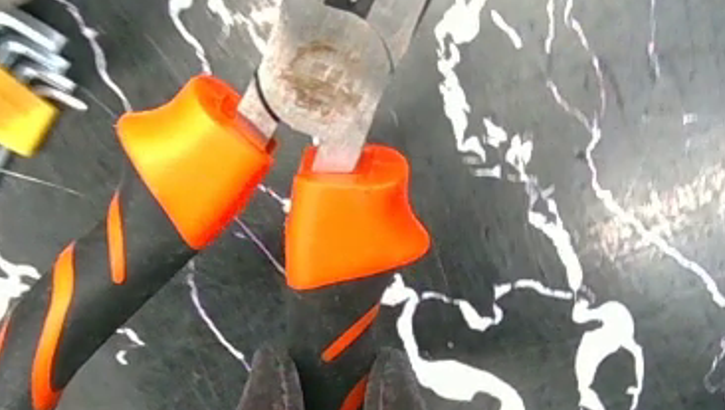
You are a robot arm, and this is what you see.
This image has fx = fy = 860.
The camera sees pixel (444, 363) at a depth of 257 mm.
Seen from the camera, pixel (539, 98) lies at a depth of 244 mm.
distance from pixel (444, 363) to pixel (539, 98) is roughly 83 mm
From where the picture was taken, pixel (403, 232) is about 121 mm away.
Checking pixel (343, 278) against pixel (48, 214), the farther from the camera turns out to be pixel (48, 214).
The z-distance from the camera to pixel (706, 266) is 246 mm.
